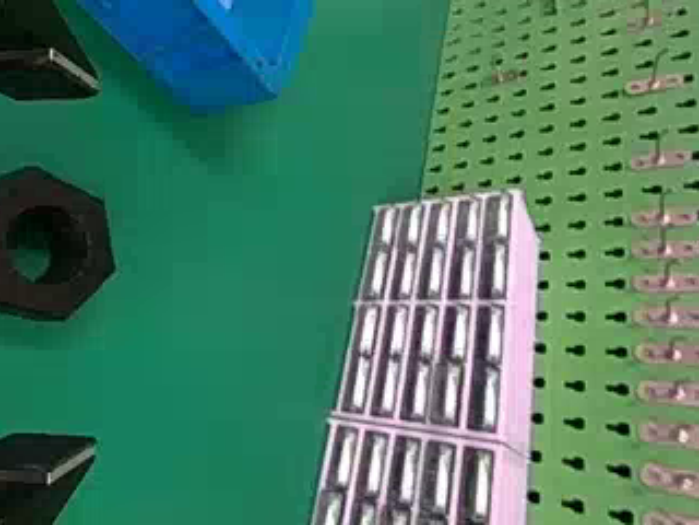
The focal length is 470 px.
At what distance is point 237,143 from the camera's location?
50.2cm

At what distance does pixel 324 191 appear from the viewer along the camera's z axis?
2.110 feet

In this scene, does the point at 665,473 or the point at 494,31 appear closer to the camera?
the point at 665,473

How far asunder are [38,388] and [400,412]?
0.40 metres

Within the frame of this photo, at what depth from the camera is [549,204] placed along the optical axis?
80.1 centimetres

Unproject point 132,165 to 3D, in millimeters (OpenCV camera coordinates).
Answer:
(-184, -82, 389)

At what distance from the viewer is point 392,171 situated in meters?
0.82

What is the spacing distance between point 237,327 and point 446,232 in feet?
1.08

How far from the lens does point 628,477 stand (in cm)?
58.2

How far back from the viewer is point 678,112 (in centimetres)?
74.9

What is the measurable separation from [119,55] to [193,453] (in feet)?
1.17

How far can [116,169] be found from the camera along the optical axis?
0.38 m

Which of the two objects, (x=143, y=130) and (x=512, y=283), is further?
(x=512, y=283)

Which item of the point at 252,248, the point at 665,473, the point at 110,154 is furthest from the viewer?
the point at 665,473

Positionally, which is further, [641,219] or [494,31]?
[494,31]

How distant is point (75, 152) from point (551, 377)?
0.63 metres

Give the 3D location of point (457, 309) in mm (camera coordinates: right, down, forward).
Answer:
(137, 60, 611)

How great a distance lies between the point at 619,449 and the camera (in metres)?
0.59

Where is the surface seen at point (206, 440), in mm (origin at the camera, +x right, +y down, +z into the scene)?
(-138, 171, 443)

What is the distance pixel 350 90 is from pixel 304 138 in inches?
6.35

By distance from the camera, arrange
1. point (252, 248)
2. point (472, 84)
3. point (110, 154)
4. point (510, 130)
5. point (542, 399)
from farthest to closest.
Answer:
point (472, 84) → point (510, 130) → point (542, 399) → point (252, 248) → point (110, 154)

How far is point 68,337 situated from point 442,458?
1.323 ft

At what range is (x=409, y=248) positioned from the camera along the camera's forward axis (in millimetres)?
686
